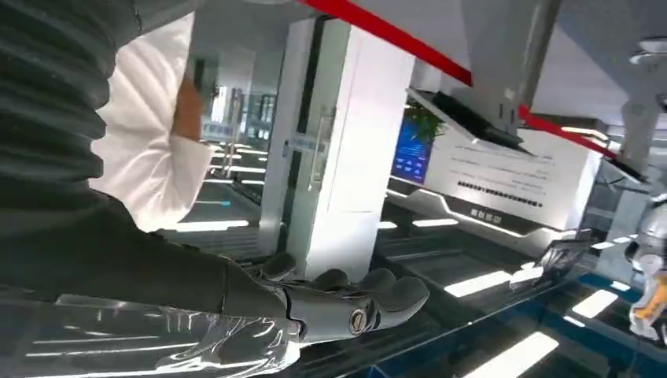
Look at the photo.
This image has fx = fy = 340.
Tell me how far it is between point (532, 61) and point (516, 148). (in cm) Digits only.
62
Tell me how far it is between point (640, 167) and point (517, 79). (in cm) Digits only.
210
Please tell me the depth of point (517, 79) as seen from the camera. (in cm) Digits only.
114
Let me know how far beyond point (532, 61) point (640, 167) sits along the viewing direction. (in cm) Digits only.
96
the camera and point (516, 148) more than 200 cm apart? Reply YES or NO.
NO.
